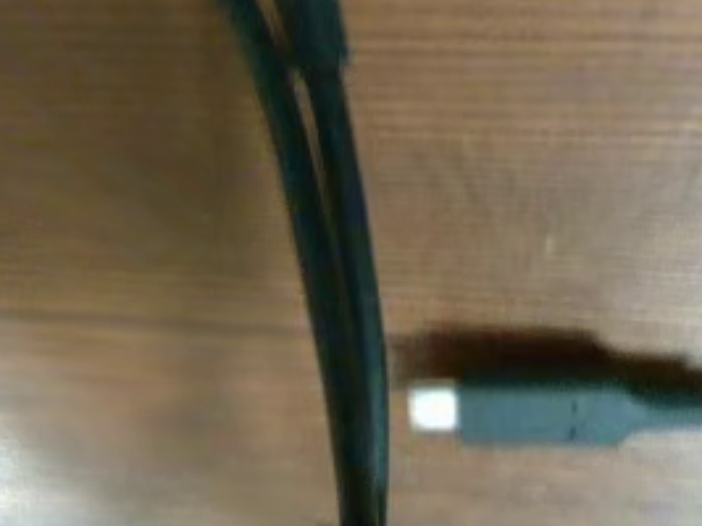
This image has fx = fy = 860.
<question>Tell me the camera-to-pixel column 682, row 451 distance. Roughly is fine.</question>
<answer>13cm.</answer>
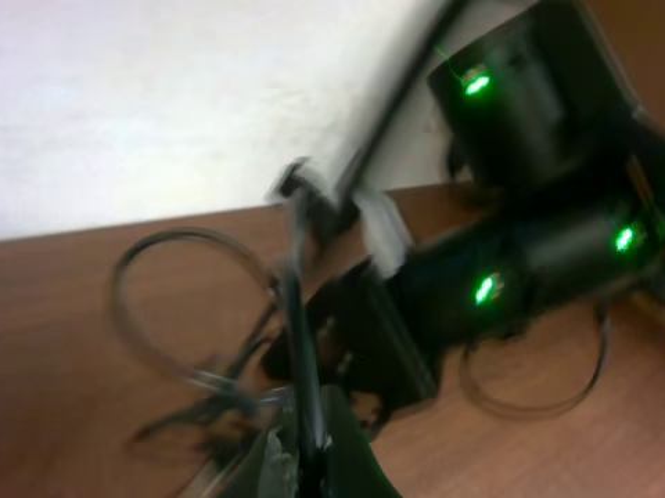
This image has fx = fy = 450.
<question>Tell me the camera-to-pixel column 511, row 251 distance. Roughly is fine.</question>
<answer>20cm.</answer>
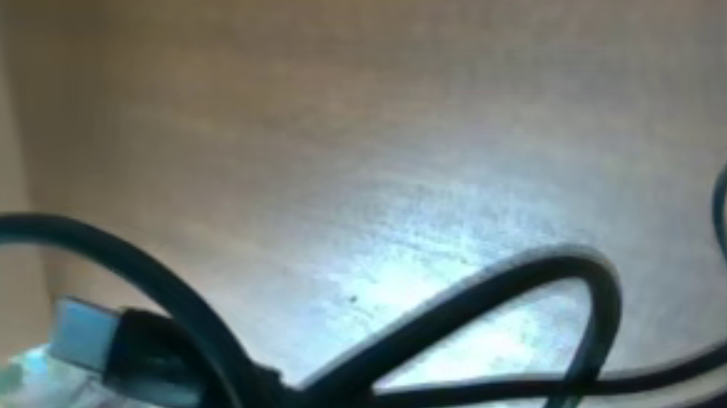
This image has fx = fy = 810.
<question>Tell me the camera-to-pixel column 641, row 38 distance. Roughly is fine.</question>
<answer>30cm.</answer>
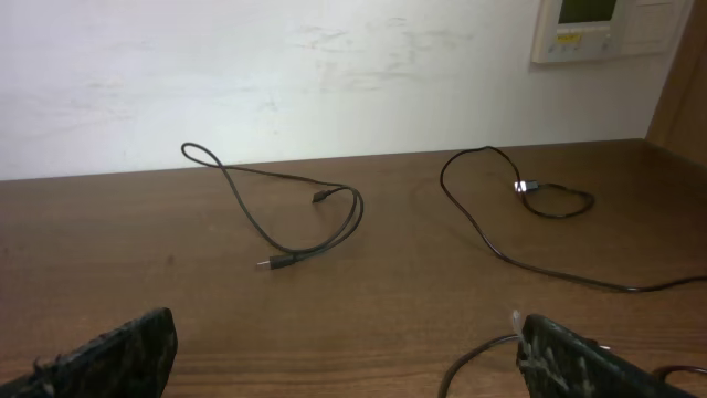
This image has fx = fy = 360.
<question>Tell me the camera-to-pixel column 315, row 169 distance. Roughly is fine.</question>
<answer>59cm.</answer>
